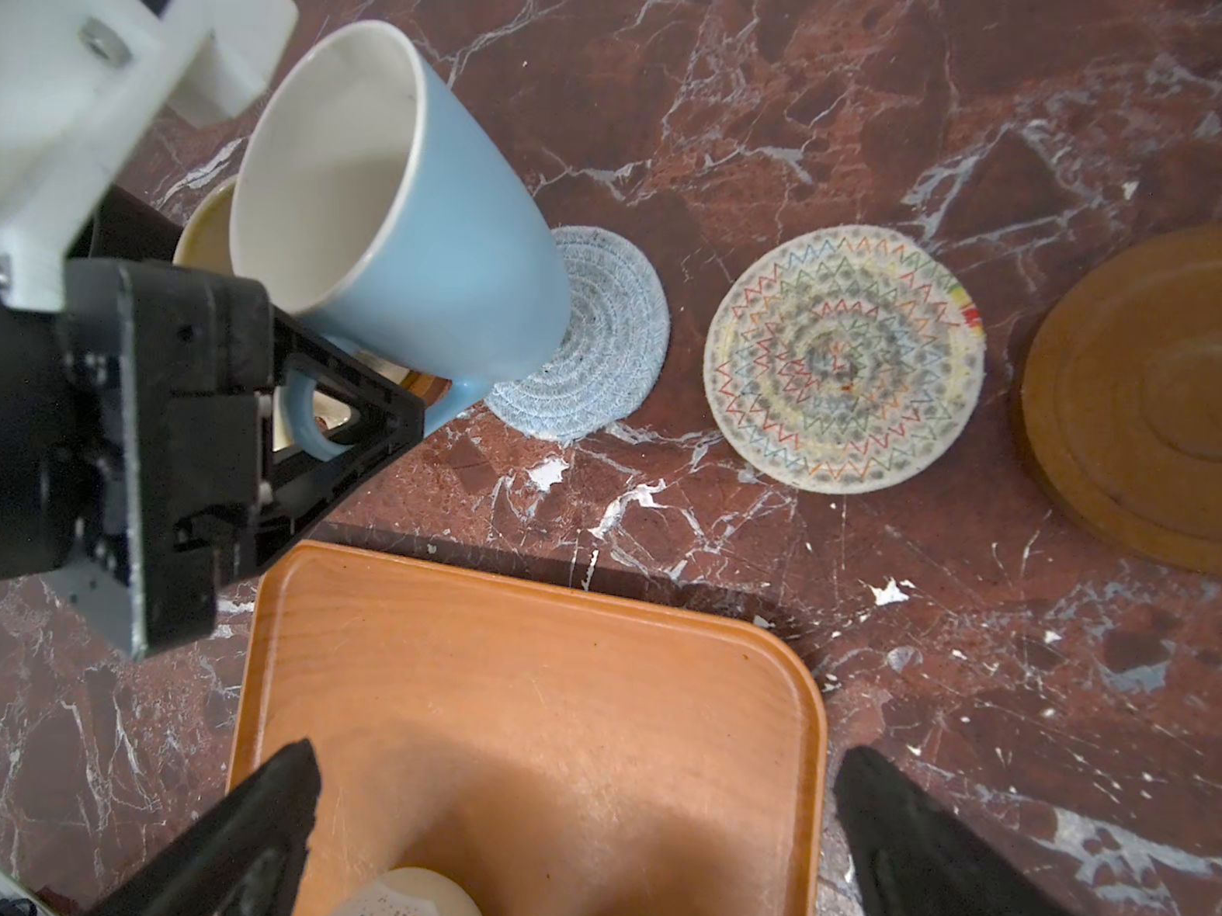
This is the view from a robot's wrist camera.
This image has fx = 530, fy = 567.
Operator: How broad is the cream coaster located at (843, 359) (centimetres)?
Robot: 11 cm
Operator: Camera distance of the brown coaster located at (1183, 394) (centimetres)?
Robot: 18 cm
